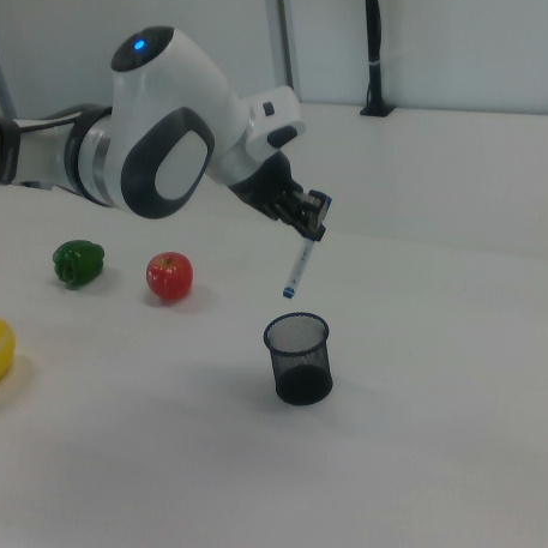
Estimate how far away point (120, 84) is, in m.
0.69
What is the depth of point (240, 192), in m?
0.83
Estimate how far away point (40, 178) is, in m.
0.74
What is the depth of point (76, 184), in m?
0.75
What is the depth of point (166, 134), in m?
0.69
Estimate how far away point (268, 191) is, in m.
0.83
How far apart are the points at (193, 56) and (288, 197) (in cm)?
21.5
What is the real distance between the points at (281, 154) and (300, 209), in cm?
8.6
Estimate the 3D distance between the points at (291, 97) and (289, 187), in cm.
10.8
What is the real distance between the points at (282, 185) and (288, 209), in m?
0.05
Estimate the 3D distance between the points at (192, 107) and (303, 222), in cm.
24.9
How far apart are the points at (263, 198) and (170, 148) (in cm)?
17.7
